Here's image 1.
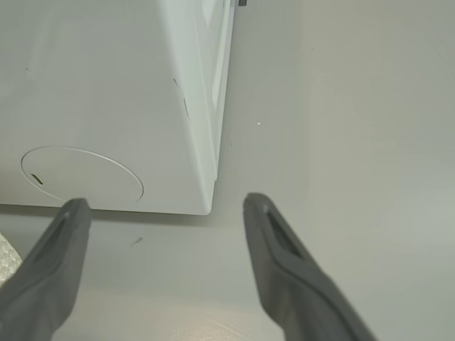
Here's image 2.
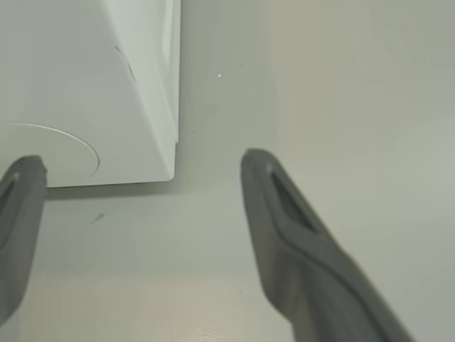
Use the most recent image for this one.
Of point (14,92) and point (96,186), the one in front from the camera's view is point (14,92).
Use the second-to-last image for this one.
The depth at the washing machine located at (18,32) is 19 centimeters.
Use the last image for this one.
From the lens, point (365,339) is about 7 centimeters away.
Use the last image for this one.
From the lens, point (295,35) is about 54 centimeters away.
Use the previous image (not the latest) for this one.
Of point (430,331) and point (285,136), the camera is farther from point (285,136).
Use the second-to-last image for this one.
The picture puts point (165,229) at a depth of 40 centimeters.
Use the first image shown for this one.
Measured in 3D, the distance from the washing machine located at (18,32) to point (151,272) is 26 centimeters.
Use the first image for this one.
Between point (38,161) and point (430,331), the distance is 35 centimeters.
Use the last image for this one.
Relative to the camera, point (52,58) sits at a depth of 28 centimeters.
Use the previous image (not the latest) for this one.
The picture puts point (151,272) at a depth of 37 centimeters.
